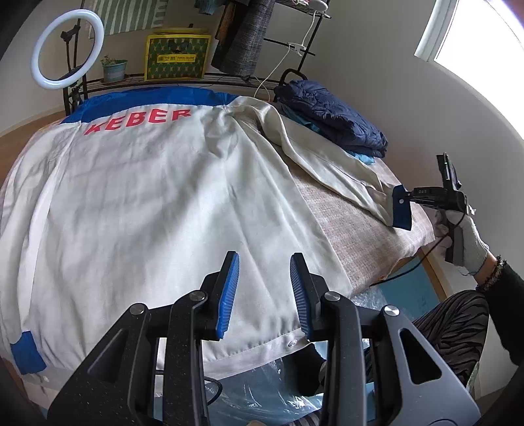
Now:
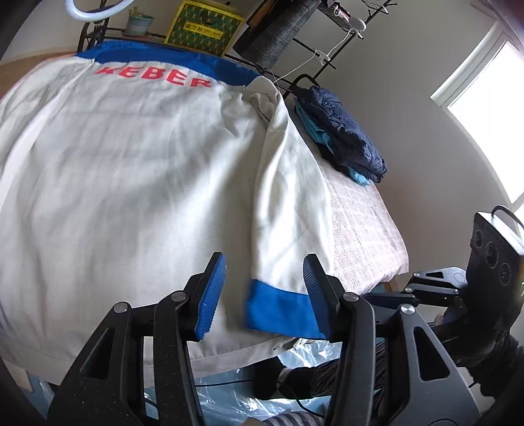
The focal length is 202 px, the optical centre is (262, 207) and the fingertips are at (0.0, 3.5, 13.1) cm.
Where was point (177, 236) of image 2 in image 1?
[178, 261]
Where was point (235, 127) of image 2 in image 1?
[218, 148]
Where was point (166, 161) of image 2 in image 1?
[161, 198]
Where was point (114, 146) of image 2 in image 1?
[115, 197]
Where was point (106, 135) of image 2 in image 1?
[107, 188]
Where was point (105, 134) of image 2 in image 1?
[105, 188]
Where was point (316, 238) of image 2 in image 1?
[318, 232]
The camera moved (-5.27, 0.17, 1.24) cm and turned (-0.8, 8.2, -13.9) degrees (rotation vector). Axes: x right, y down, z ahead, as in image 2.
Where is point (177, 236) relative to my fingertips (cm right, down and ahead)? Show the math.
Match in image 1: (178, 261)
Lens distortion: too large to triangulate
Depth by eye ≈ 17.8 cm
Right of the camera ≈ -8.0 cm
Down from the camera ≈ 2.8 cm
From the fingertips = (right, down, depth) - fingertips = (-8.0, 2.8, 17.8) - (0.0, 3.5, 13.1) = (-8.0, -0.7, 4.7) cm
Is that point where the fingertips would close? no
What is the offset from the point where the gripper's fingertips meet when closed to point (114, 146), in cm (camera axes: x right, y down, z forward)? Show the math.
Match in image 1: (115, 197)
Lens distortion: too large to triangulate
Depth by eye ≈ 19.0 cm
Right of the camera ≈ -18.2 cm
Down from the camera ≈ -7.4 cm
From the fingertips = (right, down, depth) - fingertips = (-18.2, -7.4, 19.0) - (0.0, 3.5, 13.1) = (-18.2, -10.9, 5.9) cm
Is that point where the fingertips would close? no
